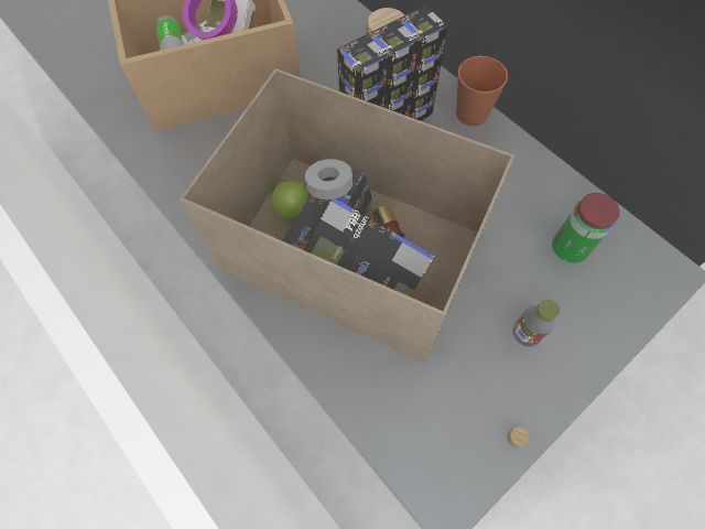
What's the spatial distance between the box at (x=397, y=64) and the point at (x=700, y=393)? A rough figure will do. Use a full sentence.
The estimated distance from the point at (x=700, y=393) to the box at (x=397, y=64) is 60 inches.
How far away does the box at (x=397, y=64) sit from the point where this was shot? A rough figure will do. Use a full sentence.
From the viewpoint of this photo, the box at (x=397, y=64) is 34 inches away.
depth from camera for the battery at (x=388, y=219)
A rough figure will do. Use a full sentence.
The battery at (x=388, y=219) appears at a camera distance of 35 inches.
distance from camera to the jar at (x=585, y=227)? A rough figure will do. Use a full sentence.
Looking through the camera, the jar at (x=585, y=227) is about 32 inches away.
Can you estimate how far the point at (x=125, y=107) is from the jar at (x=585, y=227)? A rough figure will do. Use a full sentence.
The 3D distance between the jar at (x=585, y=227) and the point at (x=125, y=107) comes to 35 inches.
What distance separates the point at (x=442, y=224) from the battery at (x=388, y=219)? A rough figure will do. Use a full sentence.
The distance of the point at (x=442, y=224) from the battery at (x=388, y=219) is about 4 inches.
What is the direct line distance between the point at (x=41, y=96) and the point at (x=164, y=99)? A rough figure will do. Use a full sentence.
Measured point to point, the point at (x=41, y=96) and the point at (x=164, y=99) are 67 inches apart.
